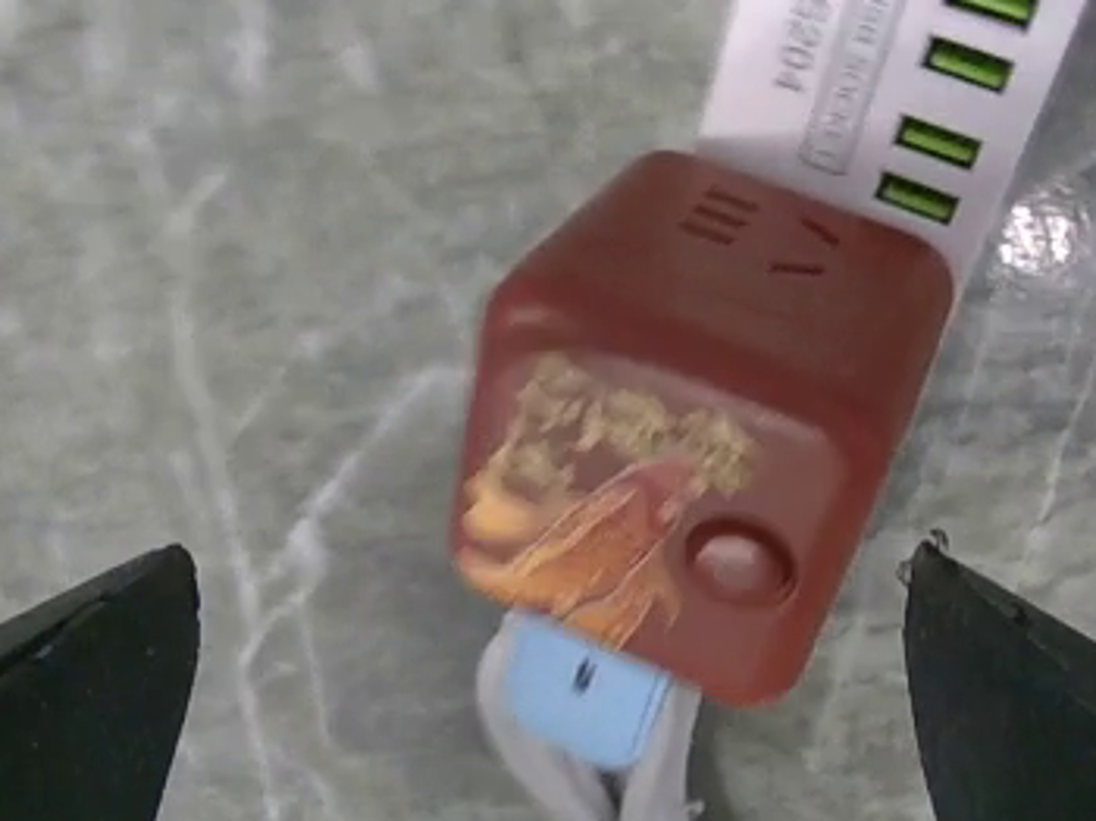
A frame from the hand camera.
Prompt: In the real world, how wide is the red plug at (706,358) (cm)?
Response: 5.6 cm

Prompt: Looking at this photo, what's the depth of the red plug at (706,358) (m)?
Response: 0.156 m

